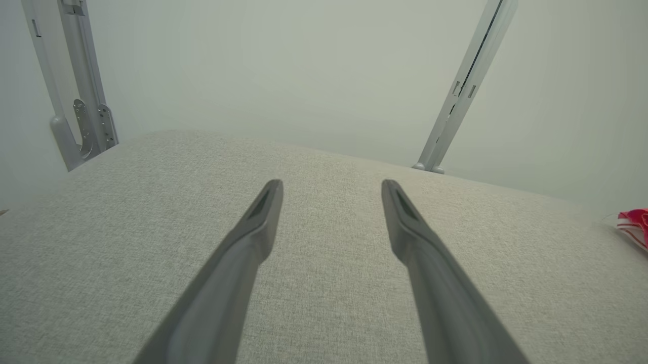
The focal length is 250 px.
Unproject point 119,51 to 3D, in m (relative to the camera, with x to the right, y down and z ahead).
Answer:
(-0.556, -0.333, 0.646)

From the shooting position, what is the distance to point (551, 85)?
651 millimetres

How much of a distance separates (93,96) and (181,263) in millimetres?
813

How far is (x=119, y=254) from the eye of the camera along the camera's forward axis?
0.675 ft

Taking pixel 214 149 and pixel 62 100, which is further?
pixel 62 100

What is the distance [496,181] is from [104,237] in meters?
0.981

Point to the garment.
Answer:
[635,225]

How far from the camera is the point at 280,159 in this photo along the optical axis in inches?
15.26

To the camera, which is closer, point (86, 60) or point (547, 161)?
point (86, 60)

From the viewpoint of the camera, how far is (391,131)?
0.742m

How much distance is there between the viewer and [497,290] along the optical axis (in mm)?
240

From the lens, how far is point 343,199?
1.050 feet

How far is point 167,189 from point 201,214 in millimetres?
64

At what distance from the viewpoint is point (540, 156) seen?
758mm

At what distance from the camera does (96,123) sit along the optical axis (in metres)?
0.747

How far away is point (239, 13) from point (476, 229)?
2.232ft

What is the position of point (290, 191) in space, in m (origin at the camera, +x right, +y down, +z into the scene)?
(-0.042, 0.023, 0.316)

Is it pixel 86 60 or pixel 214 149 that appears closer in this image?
pixel 214 149
